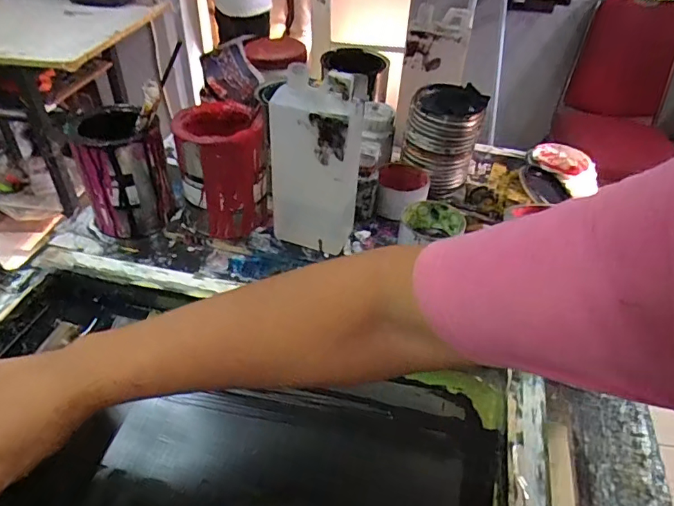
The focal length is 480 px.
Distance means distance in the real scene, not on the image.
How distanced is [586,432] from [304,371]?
322 mm

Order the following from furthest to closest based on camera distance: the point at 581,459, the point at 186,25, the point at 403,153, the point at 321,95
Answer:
1. the point at 186,25
2. the point at 403,153
3. the point at 321,95
4. the point at 581,459

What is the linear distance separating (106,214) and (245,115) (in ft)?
0.743

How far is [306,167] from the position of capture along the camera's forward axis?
0.540 meters

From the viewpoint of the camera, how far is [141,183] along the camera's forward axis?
611 millimetres

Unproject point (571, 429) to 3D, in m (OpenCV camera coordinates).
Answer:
(0.231, 0.174, 0.471)

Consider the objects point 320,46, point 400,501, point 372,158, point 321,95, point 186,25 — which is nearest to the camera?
point 400,501

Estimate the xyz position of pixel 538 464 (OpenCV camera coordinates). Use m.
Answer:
(0.158, 0.165, 0.373)

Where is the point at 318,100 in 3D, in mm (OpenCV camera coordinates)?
(-21, -165, 516)

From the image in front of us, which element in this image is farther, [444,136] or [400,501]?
[444,136]

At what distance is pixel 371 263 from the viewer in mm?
312

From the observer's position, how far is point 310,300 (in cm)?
30.8

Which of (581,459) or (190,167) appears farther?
(190,167)

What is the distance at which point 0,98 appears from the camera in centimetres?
151.8

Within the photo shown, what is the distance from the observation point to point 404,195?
658 mm

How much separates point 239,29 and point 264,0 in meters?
0.235

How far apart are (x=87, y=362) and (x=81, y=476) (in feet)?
0.518

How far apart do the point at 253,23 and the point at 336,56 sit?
1444 millimetres

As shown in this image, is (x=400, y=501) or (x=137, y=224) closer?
(x=400, y=501)

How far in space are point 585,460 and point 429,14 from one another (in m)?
0.624

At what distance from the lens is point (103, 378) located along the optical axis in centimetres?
31.7

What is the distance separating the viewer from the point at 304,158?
21.03 inches

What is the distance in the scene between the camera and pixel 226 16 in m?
1.987
